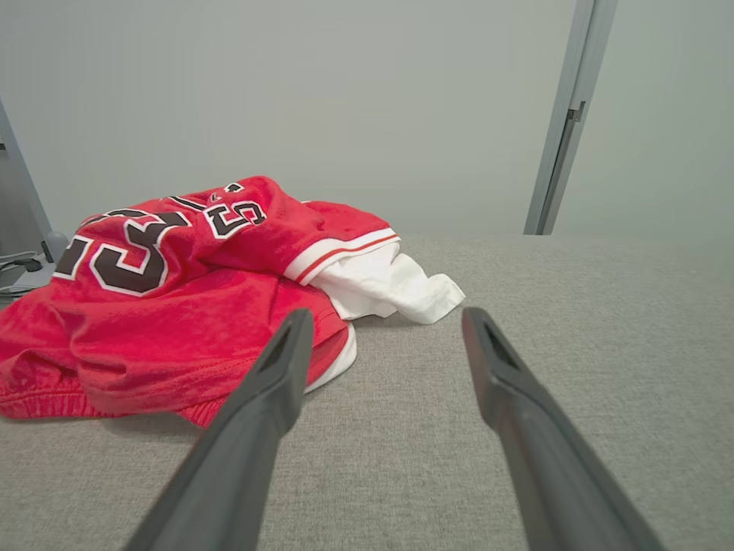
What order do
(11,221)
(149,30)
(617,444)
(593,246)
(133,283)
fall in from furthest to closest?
1. (11,221)
2. (149,30)
3. (593,246)
4. (133,283)
5. (617,444)

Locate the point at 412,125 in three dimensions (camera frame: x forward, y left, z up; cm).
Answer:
(69.4, -8.5, 27.4)

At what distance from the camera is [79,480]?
0.195 m

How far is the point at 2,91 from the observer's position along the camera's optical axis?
681 mm

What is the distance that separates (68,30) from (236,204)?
2.081 feet

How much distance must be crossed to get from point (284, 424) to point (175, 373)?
0.457 ft

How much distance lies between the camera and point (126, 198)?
2.537 ft

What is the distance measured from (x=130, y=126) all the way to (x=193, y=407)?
69.9 centimetres

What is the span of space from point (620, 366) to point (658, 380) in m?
0.025

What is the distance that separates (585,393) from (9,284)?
1.509 m

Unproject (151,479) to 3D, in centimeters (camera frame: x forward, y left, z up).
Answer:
(19.4, 11.2, -10.6)

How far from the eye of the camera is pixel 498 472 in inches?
7.42

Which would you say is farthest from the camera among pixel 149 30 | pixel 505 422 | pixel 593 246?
pixel 149 30

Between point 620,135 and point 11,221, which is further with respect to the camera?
point 11,221

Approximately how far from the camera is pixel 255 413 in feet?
0.243

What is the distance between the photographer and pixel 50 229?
81.4 cm

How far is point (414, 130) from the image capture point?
69.8cm

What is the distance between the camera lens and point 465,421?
0.215 metres

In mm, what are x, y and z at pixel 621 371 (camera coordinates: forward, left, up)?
(243, -179, -67)

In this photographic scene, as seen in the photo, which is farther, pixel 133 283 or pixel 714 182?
pixel 714 182

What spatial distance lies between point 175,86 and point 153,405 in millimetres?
658

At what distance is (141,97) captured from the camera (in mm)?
685
